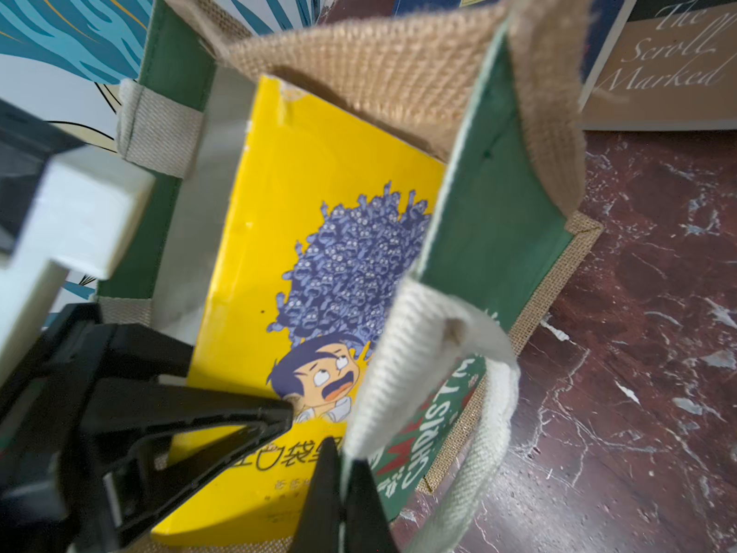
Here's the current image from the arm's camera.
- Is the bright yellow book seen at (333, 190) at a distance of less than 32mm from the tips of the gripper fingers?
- no
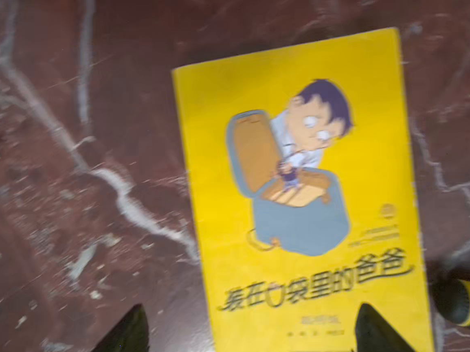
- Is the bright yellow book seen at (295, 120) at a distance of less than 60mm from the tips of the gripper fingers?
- no
